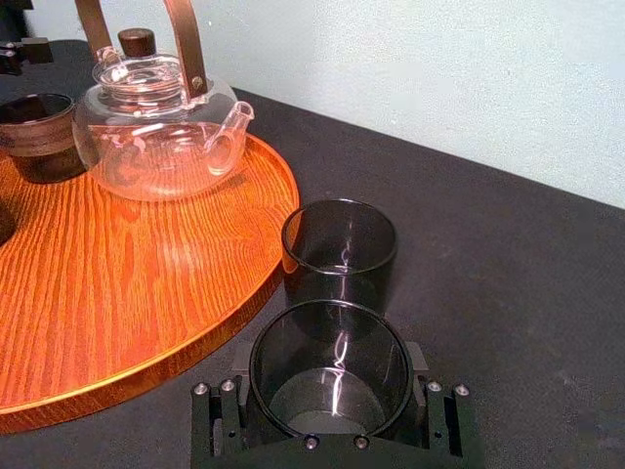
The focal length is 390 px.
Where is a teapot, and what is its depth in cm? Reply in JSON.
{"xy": [159, 127], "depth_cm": 29.0}
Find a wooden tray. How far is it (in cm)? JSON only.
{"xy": [122, 290], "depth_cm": 25.5}
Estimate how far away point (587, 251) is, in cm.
28.9
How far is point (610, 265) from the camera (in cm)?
27.7
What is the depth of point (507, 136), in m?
0.366
